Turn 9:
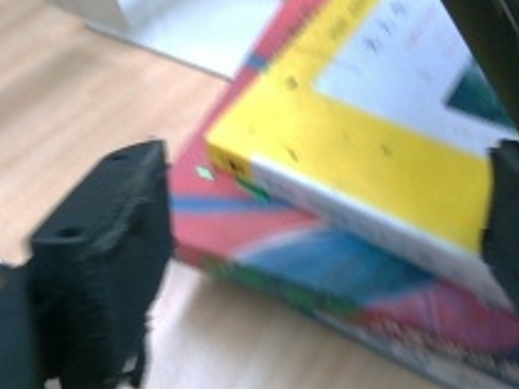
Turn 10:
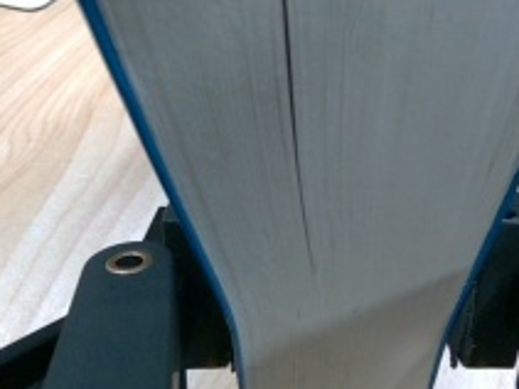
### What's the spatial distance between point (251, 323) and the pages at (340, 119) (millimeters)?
35 mm

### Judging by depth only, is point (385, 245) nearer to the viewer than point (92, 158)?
yes

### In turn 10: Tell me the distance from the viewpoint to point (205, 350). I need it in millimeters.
87 mm

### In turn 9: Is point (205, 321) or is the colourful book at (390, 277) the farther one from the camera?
point (205, 321)

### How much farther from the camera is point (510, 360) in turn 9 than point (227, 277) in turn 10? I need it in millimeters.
78 mm

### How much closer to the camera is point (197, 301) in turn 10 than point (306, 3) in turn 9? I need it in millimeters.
165 mm

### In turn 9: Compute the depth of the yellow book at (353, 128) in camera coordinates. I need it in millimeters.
188 mm

